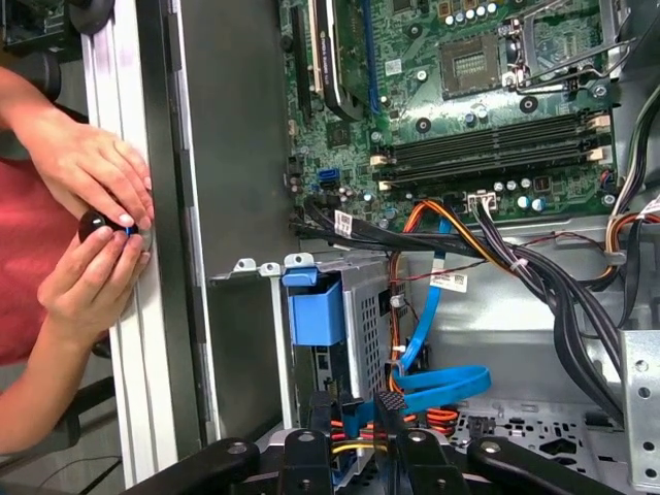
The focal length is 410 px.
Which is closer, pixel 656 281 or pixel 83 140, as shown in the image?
pixel 656 281

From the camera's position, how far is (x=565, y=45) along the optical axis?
0.278 meters

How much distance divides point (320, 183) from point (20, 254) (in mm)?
514

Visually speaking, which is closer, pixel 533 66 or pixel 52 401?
pixel 533 66

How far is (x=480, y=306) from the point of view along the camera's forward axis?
327mm

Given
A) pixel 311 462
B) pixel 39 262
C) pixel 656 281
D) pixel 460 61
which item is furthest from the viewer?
pixel 39 262

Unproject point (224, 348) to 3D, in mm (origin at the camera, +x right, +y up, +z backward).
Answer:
(-67, -62, -266)

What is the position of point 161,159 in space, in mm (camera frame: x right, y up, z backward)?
(-92, 52, -227)

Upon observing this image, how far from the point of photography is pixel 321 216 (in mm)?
293

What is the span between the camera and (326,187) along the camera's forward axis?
1.148ft

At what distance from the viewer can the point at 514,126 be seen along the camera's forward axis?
28.8cm

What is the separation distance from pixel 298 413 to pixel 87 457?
1.840 meters

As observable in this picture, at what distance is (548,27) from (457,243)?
0.167 meters

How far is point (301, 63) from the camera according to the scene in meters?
0.356

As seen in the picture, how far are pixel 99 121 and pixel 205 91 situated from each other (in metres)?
0.338

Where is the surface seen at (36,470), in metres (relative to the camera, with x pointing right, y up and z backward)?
(-1.233, -0.927, -1.717)

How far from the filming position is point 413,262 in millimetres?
346

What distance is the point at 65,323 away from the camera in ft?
1.486

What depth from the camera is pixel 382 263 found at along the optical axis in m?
0.276

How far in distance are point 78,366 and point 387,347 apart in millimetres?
460

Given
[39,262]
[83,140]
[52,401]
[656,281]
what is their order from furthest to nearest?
[39,262] > [52,401] > [83,140] > [656,281]

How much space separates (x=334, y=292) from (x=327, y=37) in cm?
17.8

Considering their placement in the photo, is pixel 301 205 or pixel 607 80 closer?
pixel 607 80
